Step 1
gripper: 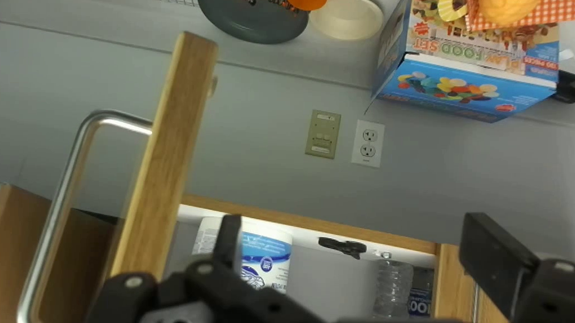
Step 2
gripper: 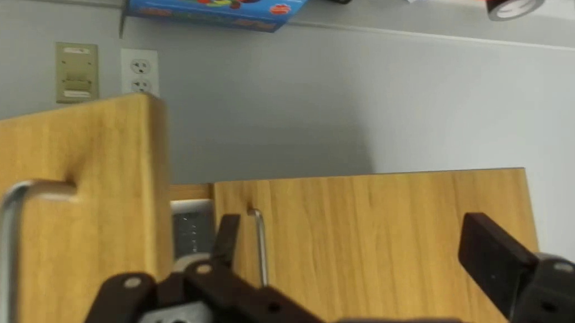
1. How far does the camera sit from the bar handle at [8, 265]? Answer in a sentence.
From where the picture was taken, the bar handle at [8, 265] is about 0.132 m away.
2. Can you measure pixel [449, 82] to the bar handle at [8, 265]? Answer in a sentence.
The distance from pixel [449, 82] to the bar handle at [8, 265] is 1.076 m.
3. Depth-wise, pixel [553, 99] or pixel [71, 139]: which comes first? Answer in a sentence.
Between pixel [553, 99] and pixel [71, 139], the one that comes first in depth is pixel [71, 139].
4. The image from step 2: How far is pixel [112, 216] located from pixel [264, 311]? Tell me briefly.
Straight-line distance, pixel [112, 216] to pixel [264, 311]: 0.095 m.
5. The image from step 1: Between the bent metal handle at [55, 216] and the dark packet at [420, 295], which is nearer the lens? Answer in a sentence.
In the comparison between the dark packet at [420, 295] and the bent metal handle at [55, 216], the closer to the camera is the bent metal handle.
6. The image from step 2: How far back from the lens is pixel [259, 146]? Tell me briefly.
The distance from the camera to pixel [259, 146] is 0.849 m.
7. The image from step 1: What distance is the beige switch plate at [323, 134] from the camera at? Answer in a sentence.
The beige switch plate at [323, 134] is at a depth of 1.008 m.
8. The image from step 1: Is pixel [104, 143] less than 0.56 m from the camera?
no
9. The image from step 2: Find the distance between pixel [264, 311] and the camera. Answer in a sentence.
The estimated depth of pixel [264, 311] from the camera is 0.089 m.
